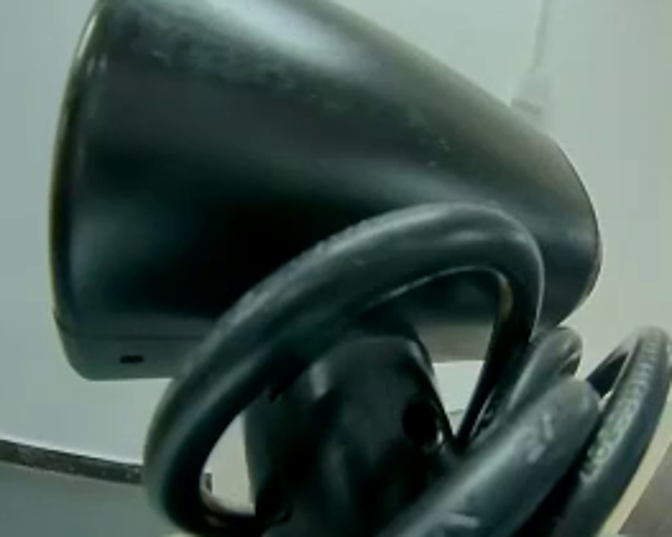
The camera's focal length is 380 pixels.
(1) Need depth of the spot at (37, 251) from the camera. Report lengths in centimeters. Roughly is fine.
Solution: Close to 93 centimeters.
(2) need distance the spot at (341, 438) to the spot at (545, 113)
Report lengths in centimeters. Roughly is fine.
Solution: approx 114 centimeters
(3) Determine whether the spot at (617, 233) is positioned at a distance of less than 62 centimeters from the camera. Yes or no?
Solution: no
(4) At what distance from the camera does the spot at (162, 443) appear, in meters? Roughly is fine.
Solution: 0.06 meters, roughly.
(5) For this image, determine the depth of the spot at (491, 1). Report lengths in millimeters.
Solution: 878 millimeters from the camera.
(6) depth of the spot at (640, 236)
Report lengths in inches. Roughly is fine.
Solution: I'd say 41 inches.
